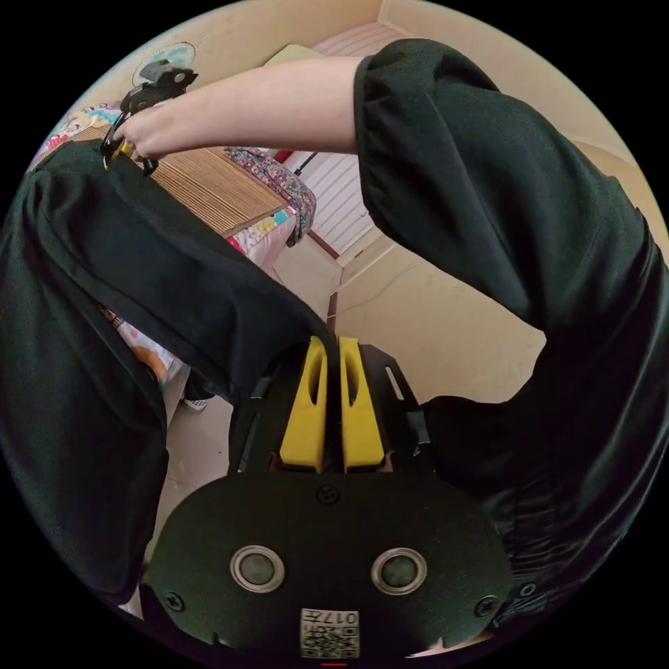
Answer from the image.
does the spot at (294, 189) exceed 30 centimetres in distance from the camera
yes
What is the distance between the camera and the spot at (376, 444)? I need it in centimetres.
6.6 centimetres
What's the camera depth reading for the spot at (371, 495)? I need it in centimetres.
4.6 centimetres
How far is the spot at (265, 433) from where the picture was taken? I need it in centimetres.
6.7 centimetres
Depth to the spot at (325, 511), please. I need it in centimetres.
4.2 centimetres
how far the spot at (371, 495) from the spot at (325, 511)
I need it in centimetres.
1.4 centimetres
